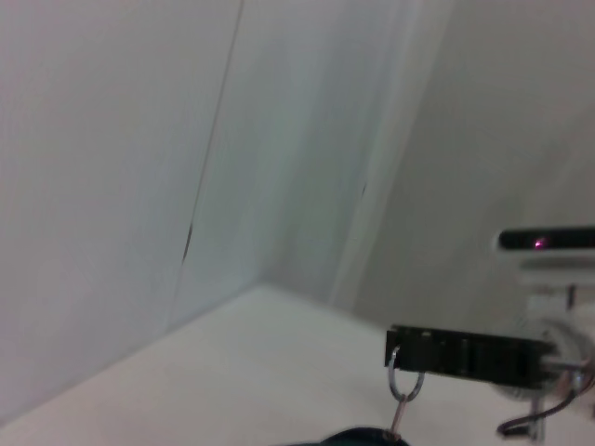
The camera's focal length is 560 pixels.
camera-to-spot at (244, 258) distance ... 0.82 meters.
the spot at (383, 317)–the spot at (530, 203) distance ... 0.46 meters.
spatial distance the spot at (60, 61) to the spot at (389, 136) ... 0.93 meters.
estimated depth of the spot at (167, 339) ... 0.68 meters.
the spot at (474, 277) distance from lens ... 1.42 meters.
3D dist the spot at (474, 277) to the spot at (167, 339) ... 0.95 meters.
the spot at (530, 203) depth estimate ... 1.35 meters.
